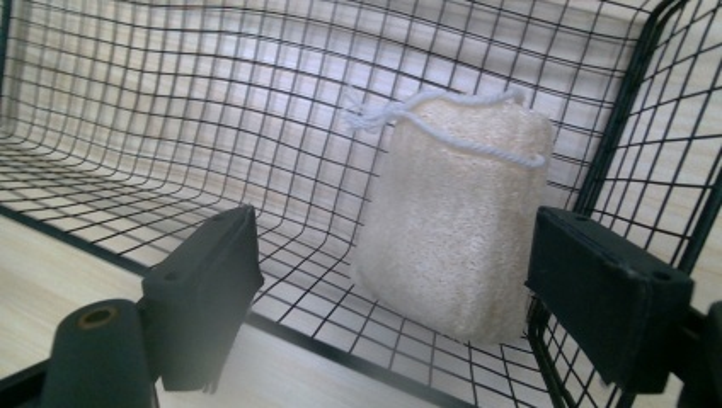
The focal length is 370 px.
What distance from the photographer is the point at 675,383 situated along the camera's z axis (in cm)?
15.9

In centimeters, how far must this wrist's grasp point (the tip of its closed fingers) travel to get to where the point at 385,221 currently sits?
1.5

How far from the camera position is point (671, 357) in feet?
0.207

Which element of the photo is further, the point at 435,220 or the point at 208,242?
the point at 435,220

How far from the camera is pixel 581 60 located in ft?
0.514

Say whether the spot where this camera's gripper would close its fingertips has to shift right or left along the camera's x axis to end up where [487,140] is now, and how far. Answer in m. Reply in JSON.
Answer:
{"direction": "right", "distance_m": 0.029}

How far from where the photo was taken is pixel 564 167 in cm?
16.1

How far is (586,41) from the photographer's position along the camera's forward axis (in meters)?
0.156

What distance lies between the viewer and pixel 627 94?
151 mm

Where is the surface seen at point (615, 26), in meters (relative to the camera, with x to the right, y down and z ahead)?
(0.106, -0.074, 0.153)

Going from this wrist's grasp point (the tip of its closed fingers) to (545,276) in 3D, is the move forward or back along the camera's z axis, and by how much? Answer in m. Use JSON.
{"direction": "back", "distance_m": 0.024}

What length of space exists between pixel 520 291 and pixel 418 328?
0.081 m

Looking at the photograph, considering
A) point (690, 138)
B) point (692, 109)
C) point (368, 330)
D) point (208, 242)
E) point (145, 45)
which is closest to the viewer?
point (208, 242)

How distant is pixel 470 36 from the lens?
6.57 inches

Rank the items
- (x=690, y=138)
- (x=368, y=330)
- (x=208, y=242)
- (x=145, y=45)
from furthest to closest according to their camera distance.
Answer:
1. (x=145, y=45)
2. (x=368, y=330)
3. (x=690, y=138)
4. (x=208, y=242)

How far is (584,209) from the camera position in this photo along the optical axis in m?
0.159

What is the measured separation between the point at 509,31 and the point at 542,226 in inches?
4.42

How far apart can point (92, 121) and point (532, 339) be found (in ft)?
0.916

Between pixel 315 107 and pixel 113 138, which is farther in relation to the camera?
pixel 113 138

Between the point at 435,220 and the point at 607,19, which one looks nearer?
the point at 435,220

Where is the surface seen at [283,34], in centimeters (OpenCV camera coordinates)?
(-4.0, -8.8, 19.1)

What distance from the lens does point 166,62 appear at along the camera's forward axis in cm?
21.5

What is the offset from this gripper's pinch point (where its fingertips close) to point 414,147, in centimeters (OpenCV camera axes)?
(0.9, -2.5, 0.9)

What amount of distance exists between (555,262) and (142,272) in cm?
12.9

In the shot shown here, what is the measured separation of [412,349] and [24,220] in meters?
0.176

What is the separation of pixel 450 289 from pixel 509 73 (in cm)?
10.7

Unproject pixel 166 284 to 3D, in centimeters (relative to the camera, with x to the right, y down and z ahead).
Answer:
(-3.3, 1.4, 6.3)
